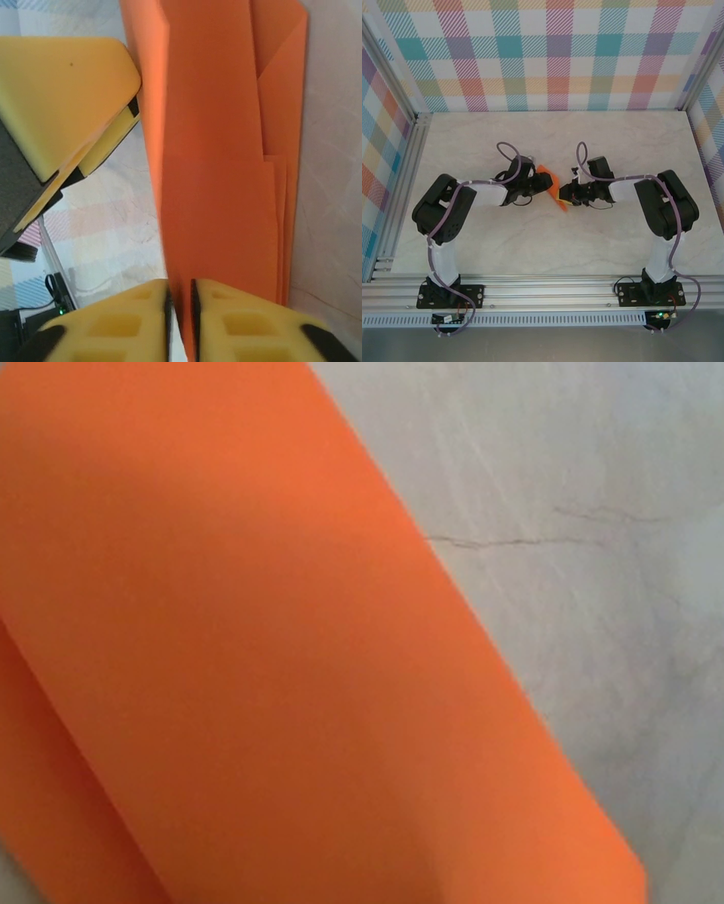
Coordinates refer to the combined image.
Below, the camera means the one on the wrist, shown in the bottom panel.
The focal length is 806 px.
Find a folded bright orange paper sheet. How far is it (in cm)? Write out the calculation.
Position in the image: (260, 678)
Edge pixels: (39, 887), (443, 568)
Apparent size = √((443 − 39)² + (887 − 568)²) = 515 px
Real size ≈ 6.7 cm
Depth = focal length × real size / apparent size = 806 × 6.7 / 515 = 10.5 cm
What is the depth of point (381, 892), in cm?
10.4
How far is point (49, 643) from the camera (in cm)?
8.7
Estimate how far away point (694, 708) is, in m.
0.209
